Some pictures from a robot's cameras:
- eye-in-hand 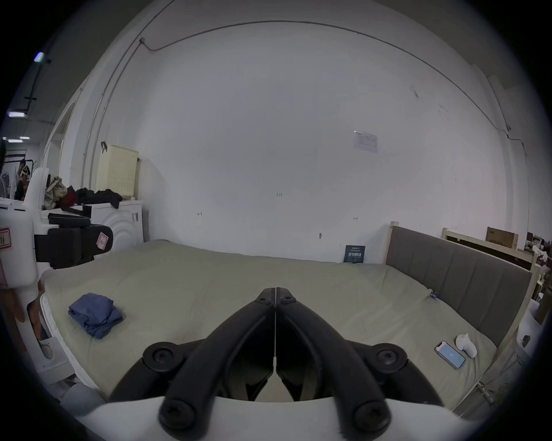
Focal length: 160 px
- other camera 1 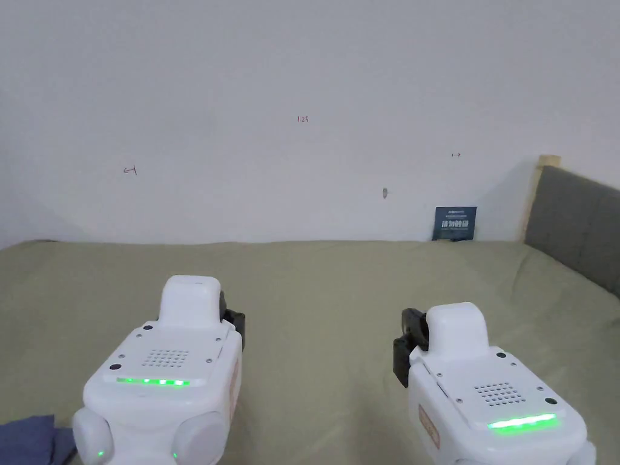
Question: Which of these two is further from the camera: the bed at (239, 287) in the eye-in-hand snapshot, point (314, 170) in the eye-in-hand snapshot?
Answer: point (314, 170) in the eye-in-hand snapshot

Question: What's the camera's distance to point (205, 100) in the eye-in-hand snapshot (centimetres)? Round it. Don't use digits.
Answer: one hundred fourteen centimetres

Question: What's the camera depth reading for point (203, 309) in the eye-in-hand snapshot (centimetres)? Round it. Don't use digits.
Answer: fifty-one centimetres

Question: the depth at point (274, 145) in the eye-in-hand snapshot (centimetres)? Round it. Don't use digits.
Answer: one hundred sixteen centimetres

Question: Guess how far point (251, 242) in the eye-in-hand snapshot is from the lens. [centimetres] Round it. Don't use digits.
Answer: one hundred twenty-five centimetres

